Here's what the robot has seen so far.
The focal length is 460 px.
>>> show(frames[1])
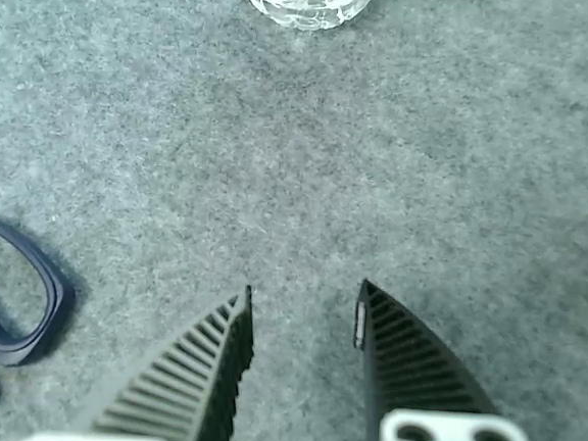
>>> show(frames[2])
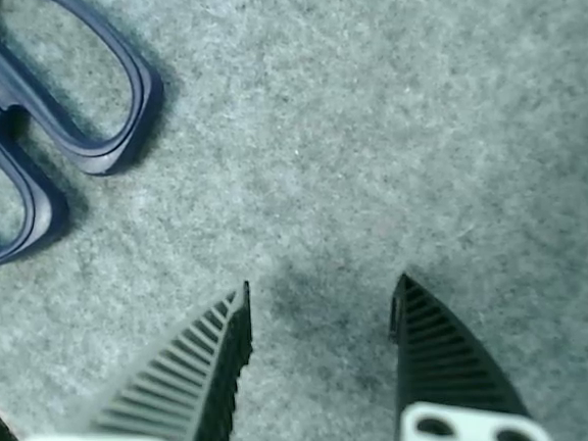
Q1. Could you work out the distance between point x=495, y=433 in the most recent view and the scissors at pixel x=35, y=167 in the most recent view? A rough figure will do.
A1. 12 centimetres

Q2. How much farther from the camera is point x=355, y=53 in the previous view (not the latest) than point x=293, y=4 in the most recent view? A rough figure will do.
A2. 6 centimetres

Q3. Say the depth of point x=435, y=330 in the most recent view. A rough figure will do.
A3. 10 centimetres

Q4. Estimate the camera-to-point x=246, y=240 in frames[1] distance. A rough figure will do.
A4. 17 centimetres

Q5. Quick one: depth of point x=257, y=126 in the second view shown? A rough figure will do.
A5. 12 centimetres

